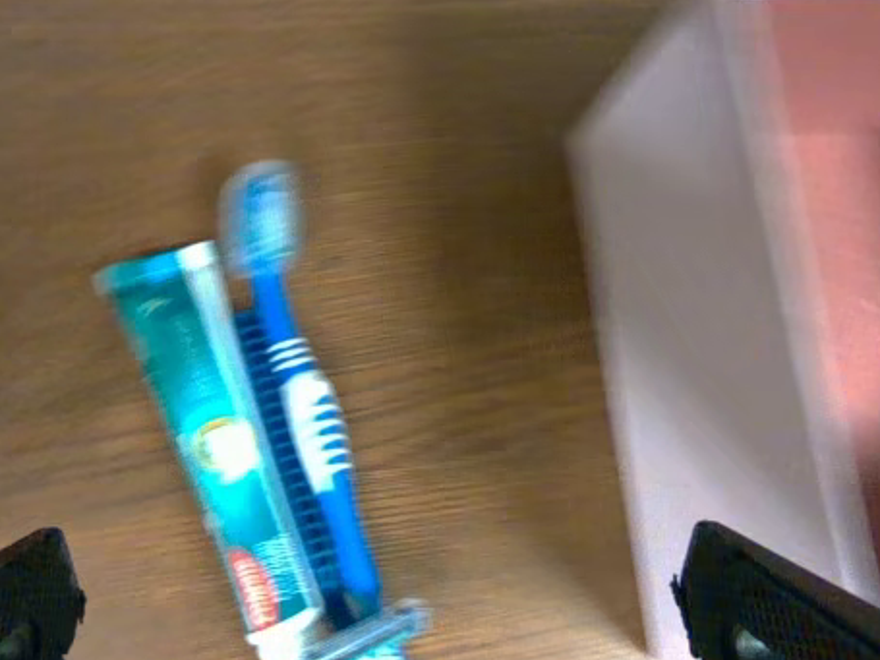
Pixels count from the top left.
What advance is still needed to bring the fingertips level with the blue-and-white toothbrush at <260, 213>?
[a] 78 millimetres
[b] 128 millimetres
[b]
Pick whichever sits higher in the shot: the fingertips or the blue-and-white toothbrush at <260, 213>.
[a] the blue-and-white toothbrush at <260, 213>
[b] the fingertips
[a]
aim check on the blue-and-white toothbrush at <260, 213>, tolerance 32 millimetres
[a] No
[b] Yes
[a]
